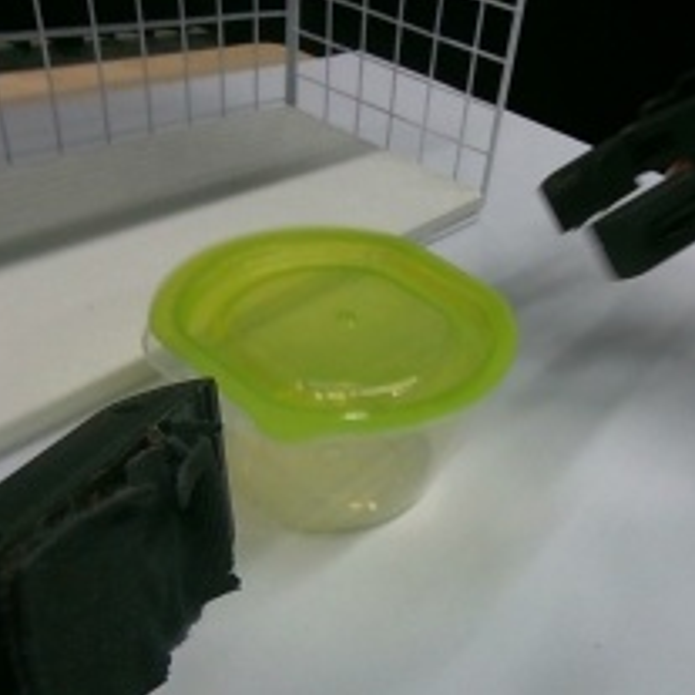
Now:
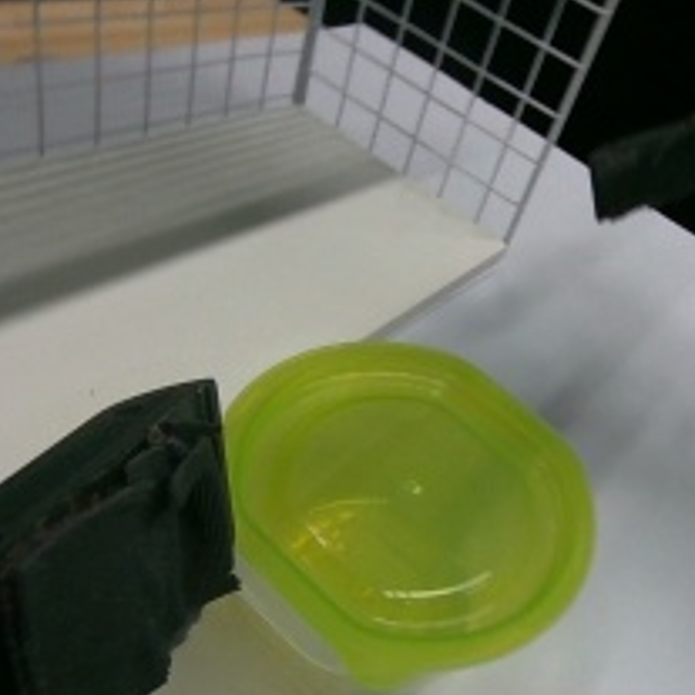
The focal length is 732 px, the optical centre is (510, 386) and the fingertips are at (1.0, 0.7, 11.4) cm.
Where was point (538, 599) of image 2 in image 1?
[458, 386]
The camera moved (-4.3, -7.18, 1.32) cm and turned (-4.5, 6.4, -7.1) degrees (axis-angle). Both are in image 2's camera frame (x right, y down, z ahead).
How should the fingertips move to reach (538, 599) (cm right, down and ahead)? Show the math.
Match in image 1: (458, 386)
Lens distortion: small
Corrected for the turn = (458, 386) rotated by (4.5, -6.4, 7.1) degrees = (379, 316)
Disparity in y = 316 - 599 = -283 px
Pixels from centre = 316 - 386 = -70 px
Depth = (focal length · move down - pixels from centre · move ahead) / disparity = (732 · (-7.18) - (-70) · 1.32) / (-283) = (-5255.76 - (-92.4)) / (-283) = -5163.36 / (-283) = 18.2 cm
Right of the camera = (x - centre x) · depth / focal length = (538 - 510) · 18.2 / 732 = 0.7 cm
Down from the camera = (y - centre y) · depth / focal length = (599 - 386) · 18.2 / 732 = 5.3 cm
Offset = (right, down, depth) - fingertips = (0.7, 5.3, 18.2) - (1.0, 0.7, 11.4) = (-0.3, 4.6, 6.8) cm
Between the fingers? no
